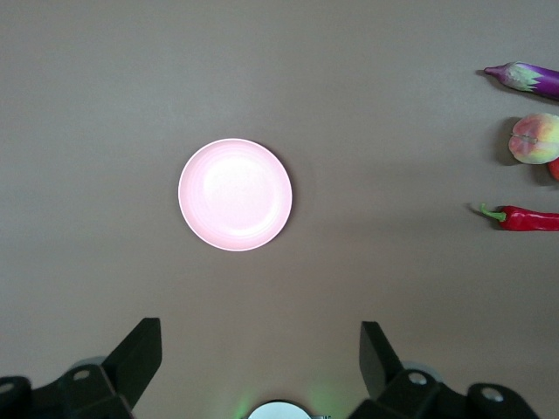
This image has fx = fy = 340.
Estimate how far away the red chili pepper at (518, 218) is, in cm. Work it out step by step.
Actual span ≈ 3.9 cm
Edge pixels: (518, 230), (520, 207)
Span in the image = √((520 - 518)² + (230 - 207)²) = 23 px
Distance from the camera = focal length × actual span / span in the image = 340 × 3.9 / 23 = 57.7 cm
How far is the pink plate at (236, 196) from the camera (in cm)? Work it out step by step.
Actual span ≈ 19.8 cm
Edge pixels: (194, 154), (275, 235)
Span in the image = √((275 - 194)² + (235 - 154)²) = 115 px
Distance from the camera = focal length × actual span / span in the image = 340 × 19.8 / 115 = 58.5 cm
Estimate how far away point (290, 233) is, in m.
0.622
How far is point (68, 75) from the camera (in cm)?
57.6
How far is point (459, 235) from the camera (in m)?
0.611
